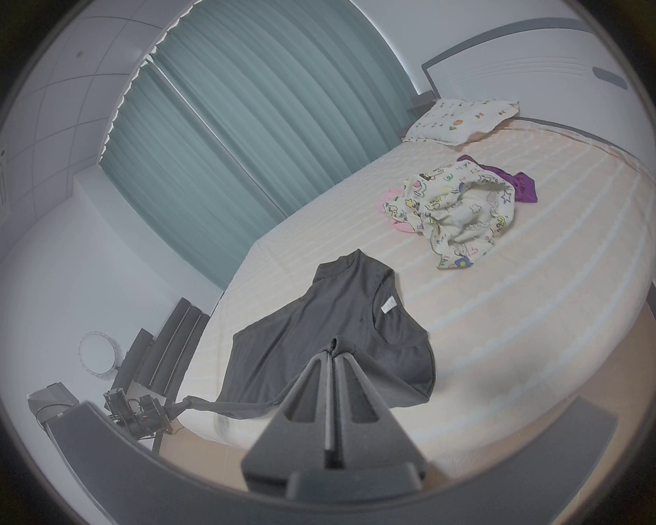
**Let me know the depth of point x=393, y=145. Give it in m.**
1.409 meters

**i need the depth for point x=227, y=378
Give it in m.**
0.461 meters

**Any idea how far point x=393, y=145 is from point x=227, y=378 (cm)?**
197.3 centimeters

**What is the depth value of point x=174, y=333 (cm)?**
160.9 centimeters

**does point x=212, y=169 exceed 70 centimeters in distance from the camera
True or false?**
True

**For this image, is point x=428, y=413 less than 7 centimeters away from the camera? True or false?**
False

